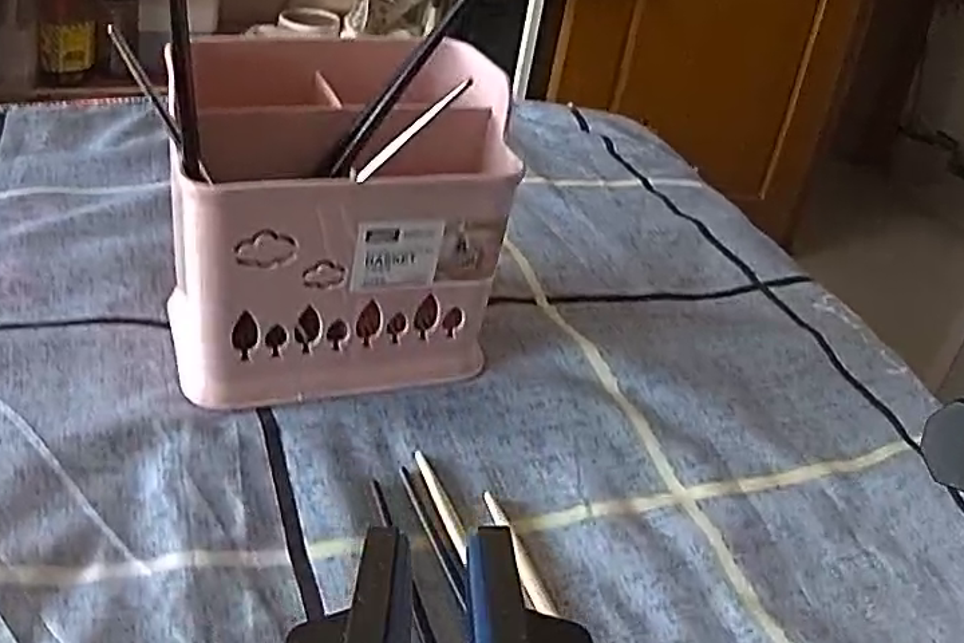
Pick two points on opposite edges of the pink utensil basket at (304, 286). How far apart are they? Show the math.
Physical size ≈ 17.0 cm
Opposite edges: (344, 393), (348, 41)
Apparent size = √((348 - 344)² + (393 - 41)²) = 352 px
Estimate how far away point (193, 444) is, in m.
0.33
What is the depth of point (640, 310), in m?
0.48
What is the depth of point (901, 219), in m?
2.70
